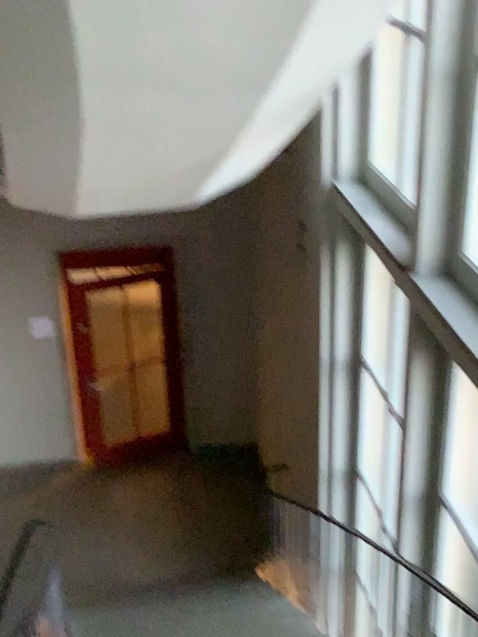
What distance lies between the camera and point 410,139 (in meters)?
4.30

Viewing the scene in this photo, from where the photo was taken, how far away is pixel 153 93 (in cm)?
379

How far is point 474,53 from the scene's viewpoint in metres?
4.00

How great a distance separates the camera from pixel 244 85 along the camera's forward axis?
12.4 ft

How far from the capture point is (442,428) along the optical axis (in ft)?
15.6

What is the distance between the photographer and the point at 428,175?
4.27m

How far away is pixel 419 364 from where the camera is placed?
476 cm

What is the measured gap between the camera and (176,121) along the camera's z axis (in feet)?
13.6

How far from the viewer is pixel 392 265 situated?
4813mm
